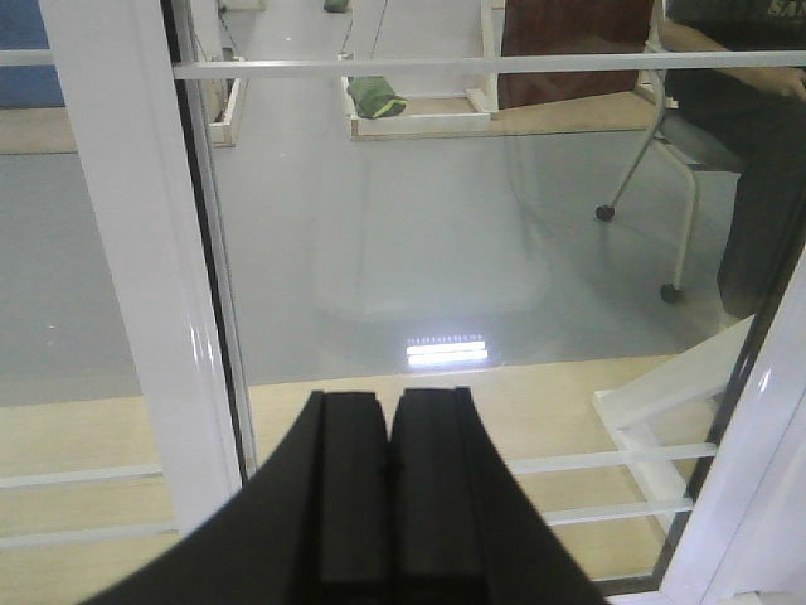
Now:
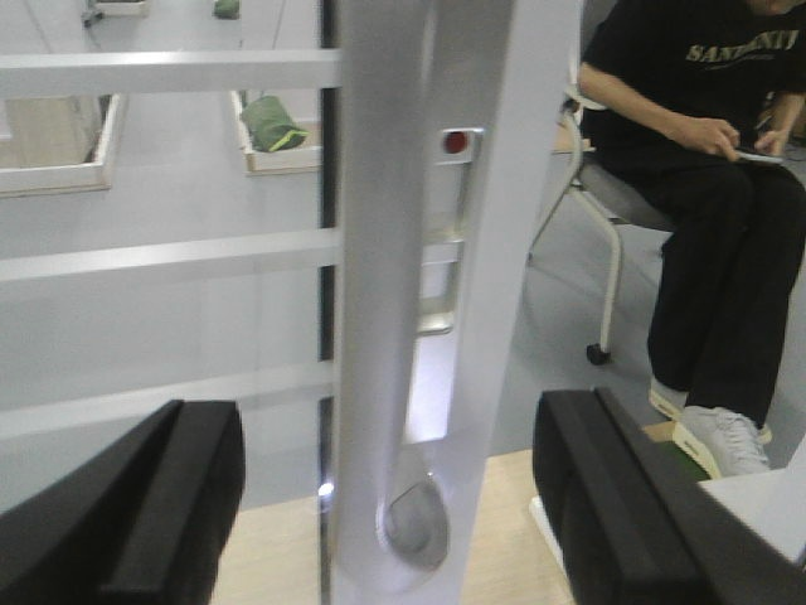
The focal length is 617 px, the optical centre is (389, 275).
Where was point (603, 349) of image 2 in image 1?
[676, 287]
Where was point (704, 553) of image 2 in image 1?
on the gripper
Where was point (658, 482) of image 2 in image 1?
on the gripper
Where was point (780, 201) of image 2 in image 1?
out of view
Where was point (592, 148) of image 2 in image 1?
[674, 104]
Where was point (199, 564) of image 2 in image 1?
on the gripper
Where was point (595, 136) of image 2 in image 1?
[677, 93]
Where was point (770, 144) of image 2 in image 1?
out of view
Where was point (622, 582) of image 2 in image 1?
on the gripper
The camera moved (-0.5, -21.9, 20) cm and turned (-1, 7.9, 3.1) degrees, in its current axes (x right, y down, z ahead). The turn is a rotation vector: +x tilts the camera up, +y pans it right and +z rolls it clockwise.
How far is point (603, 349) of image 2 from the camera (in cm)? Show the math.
Match in image 1: (676, 287)
Lens distortion: small
With the camera's turn undone = (676, 287) rotated by (1, -7.9, -3.1) degrees = (578, 263)
Shift in y = 263 − 349 = -86 px
Pixels from centre = 263 − 275 = -12 px
Depth = (focal length × move down − pixels from centre × move ahead) ÷ shift = (617 × (-21.9) − (-12) × 20) ÷ (-86) = (-13512.3 − (-240)) ÷ (-86) = -13272.3 ÷ (-86) = 154.3 cm
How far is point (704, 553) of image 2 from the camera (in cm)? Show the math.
Match in image 1: it moves with the camera, so can't triangulate
Estimated depth ≈ 7.9 cm
